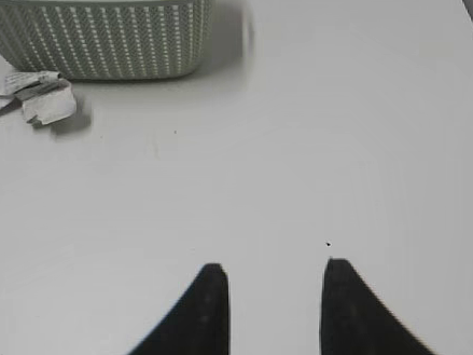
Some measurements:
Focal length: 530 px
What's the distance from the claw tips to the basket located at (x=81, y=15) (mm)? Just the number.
372
